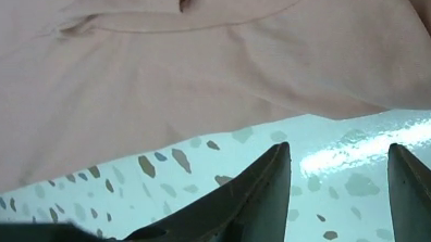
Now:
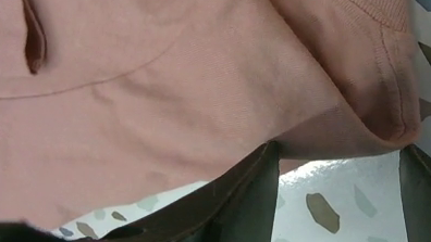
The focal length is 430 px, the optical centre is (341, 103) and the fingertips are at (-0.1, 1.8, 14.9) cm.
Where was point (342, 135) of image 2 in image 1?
out of view
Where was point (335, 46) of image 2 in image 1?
out of view
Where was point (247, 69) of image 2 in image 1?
[364, 22]
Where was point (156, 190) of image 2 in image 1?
[257, 121]
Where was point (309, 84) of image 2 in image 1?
[413, 39]
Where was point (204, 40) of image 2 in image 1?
out of view
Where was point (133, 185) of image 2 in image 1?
[240, 113]
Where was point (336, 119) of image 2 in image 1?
[429, 71]
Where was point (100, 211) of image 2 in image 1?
[200, 137]
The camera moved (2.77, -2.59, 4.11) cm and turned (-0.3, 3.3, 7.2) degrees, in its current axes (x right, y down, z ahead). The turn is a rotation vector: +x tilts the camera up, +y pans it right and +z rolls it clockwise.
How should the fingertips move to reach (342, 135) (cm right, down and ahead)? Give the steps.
Same point in image 1: out of view, so can't triangulate
Depth ≈ 14.9 cm
Right of the camera = (x − centre x) × depth ÷ focal length = (342 − 341) × 14.9 ÷ 430 = 0.0 cm
Down from the camera = (y − centre y) × depth ÷ focal length = (135 − 103) × 14.9 ÷ 430 = 1.1 cm
From the fingertips = (right, down, depth) − fingertips = (0.0, 1.1, 14.9) − (-0.1, 1.8, 14.9) = (0.1, -0.7, 0.0) cm
Between the fingers? yes
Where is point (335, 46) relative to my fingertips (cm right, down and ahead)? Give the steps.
Same point in image 1: out of view, so can't triangulate
Depth ≈ 14.3 cm
Right of the camera = (x − centre x) × depth ÷ focal length = (335 − 341) × 14.3 ÷ 430 = -0.2 cm
Down from the camera = (y − centre y) × depth ÷ focal length = (46 − 103) × 14.3 ÷ 430 = -1.9 cm
From the fingertips = (right, down, depth) − fingertips = (-0.2, -1.9, 14.3) − (-0.1, 1.8, 14.9) = (-0.1, -3.7, -0.6) cm
Between the fingers? no
